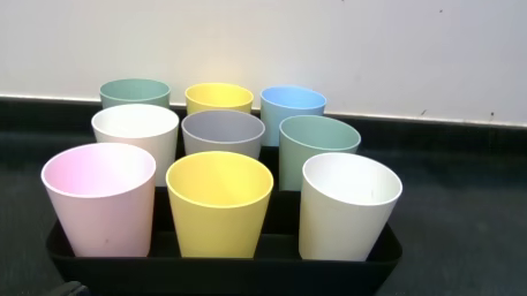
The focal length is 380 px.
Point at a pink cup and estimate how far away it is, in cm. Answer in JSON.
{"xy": [100, 197], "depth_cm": 22.8}
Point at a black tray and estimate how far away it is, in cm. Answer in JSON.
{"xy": [223, 273], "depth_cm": 26.5}
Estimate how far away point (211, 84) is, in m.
0.422
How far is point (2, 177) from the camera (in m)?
0.391
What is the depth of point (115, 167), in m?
0.282
